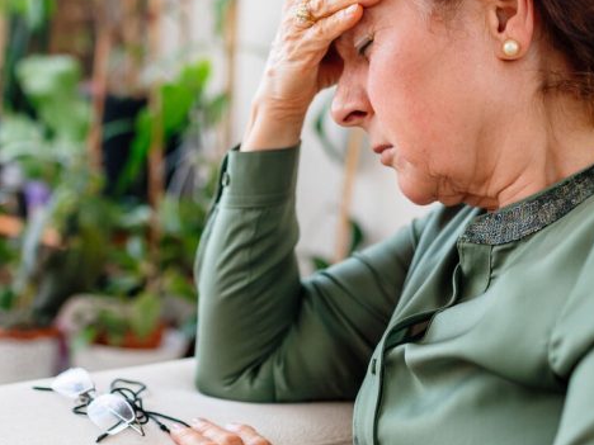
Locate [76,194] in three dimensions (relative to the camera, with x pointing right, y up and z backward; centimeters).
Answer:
(-46, 6, -231)

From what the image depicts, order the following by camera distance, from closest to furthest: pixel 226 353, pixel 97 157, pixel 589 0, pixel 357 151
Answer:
pixel 589 0, pixel 226 353, pixel 357 151, pixel 97 157

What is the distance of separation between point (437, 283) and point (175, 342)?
4.41ft

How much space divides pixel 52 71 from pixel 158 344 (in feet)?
2.18

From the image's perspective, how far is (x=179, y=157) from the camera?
2829 millimetres

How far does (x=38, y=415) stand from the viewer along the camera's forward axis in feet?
3.36

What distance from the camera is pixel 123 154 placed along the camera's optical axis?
2645 millimetres

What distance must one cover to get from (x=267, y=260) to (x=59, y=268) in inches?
47.0

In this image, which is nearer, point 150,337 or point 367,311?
point 367,311

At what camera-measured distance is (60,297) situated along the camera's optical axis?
2.27m

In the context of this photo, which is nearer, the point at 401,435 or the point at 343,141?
the point at 401,435

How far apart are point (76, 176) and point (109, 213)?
0.13 m

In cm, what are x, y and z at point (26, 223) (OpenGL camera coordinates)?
(-64, 0, -258)

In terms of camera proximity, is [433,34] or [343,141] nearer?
[433,34]

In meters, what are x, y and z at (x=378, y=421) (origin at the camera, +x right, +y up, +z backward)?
(0.07, -0.17, -0.96)

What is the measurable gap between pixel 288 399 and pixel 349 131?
3.64 ft

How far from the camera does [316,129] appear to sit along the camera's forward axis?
2177 mm

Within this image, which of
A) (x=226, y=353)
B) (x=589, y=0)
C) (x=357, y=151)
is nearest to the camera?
(x=589, y=0)

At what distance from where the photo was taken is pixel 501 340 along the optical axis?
0.82 m

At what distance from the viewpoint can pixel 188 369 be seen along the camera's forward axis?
1255 millimetres

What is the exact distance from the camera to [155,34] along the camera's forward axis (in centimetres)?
269

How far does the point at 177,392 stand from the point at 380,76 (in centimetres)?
44

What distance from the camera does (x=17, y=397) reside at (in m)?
1.08
